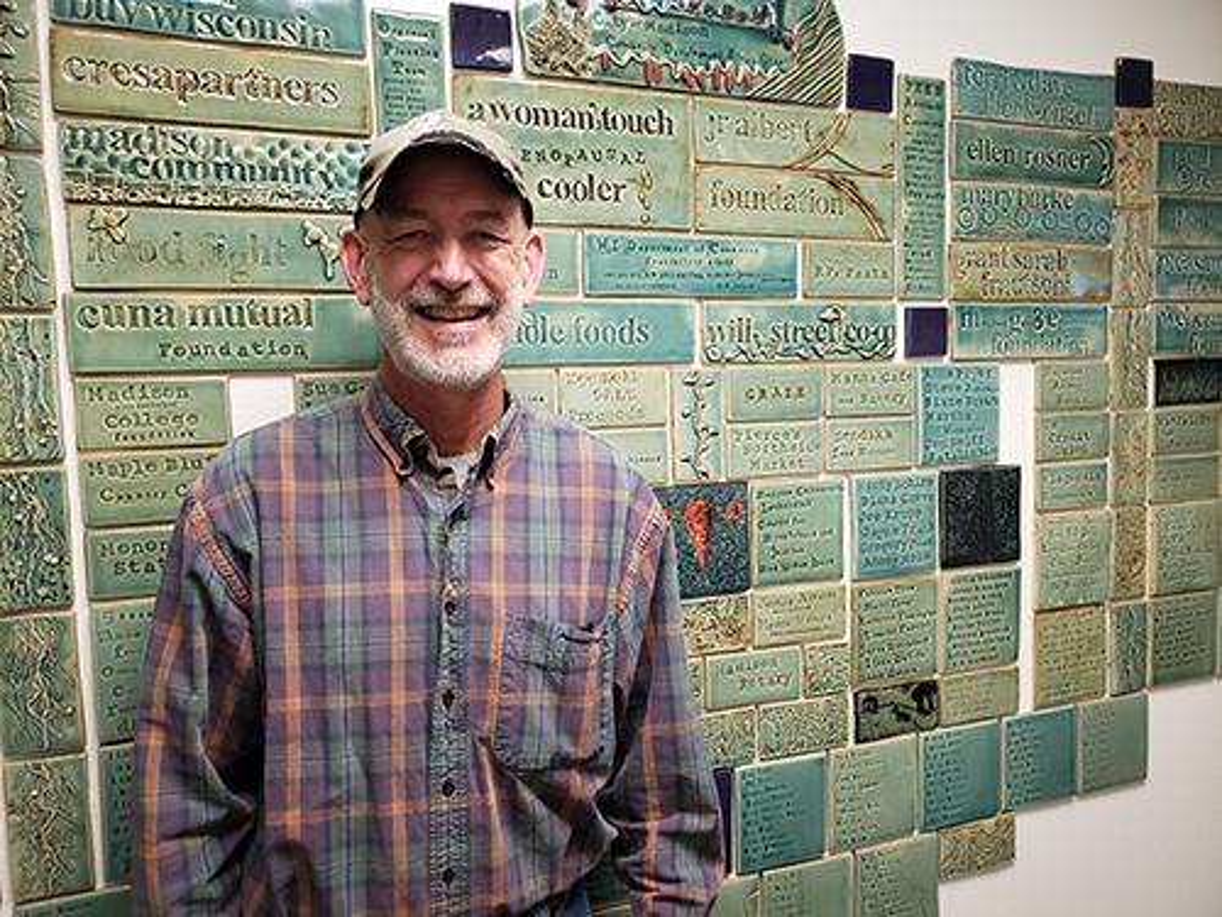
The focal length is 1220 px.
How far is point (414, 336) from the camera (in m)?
1.299
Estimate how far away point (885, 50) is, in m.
1.713
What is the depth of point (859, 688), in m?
1.769
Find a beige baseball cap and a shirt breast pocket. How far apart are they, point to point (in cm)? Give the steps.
Beige baseball cap: pixel (438, 138), depth ≈ 124.8 cm
Shirt breast pocket: pixel (553, 695), depth ≈ 135.5 cm
Gap across the image ≈ 59.9 cm
Depth gap = 135.5 - 124.8 = 10.7 cm
Straight-line distance = √(gap across the image² + depth gap²) = √(59.9² + 10.7²) = 60.8 cm
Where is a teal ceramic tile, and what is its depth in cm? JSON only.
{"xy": [208, 84], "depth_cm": 139.0}
